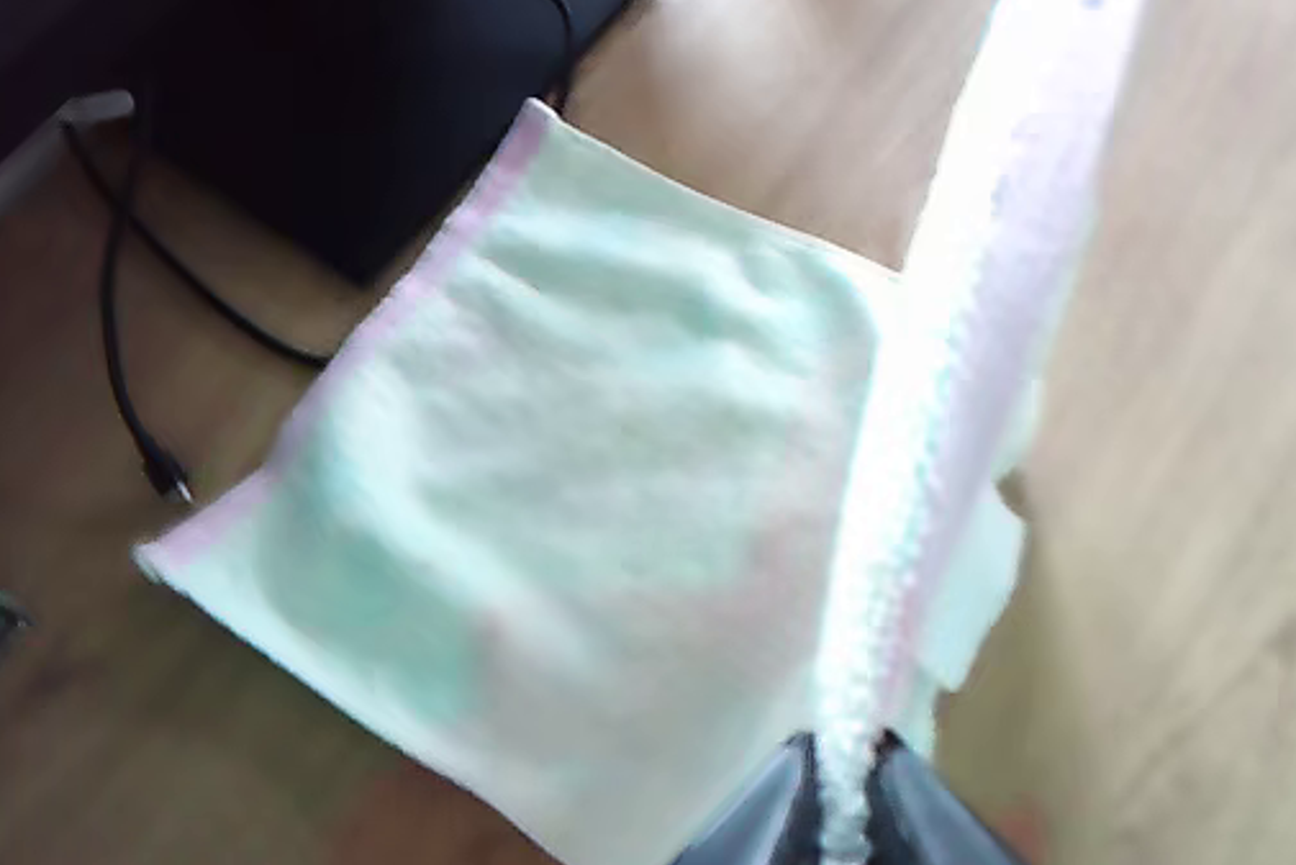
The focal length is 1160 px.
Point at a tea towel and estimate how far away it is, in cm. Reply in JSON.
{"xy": [583, 506], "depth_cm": 40.4}
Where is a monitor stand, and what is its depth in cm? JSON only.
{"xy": [352, 68], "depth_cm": 47.4}
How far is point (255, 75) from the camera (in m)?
0.477
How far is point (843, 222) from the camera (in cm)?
43.6
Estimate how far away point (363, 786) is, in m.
0.375
